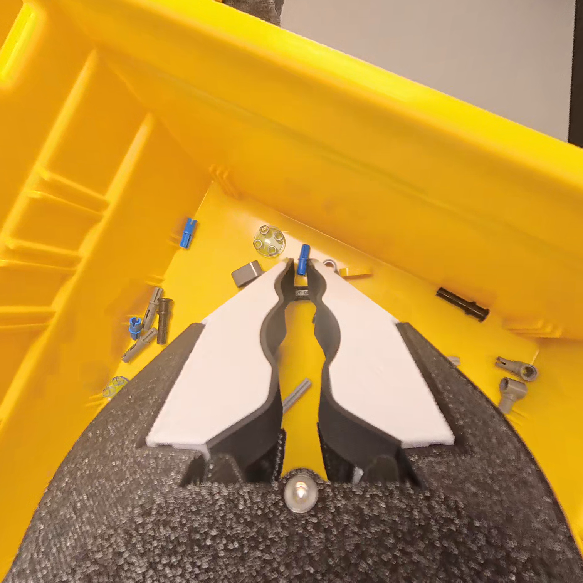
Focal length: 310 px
1. Any idea how far the surface at (65,436) is from the surface at (561,133), in inches? Just the number.
11.2
2. Camera distance of the surface at (65,436), in inches? Just the number.
6.3
3. Please report the distance between the lens and the surface at (561,133). Use inches. Just the number.
5.7
4. Estimate depth: the surface at (463,70). Use inches. Just the number.
6.0
5. Determine whether the surface at (368,13) or the surface at (352,422) is closer to the camera.
surface at (352,422)
6. How far is the surface at (498,241) from where the picture was taken, in inches? Just the number.
3.3
7. Taking depth into account, what's the distance between the surface at (498,241) and the surface at (352,422), in inches? Just the number.
2.5
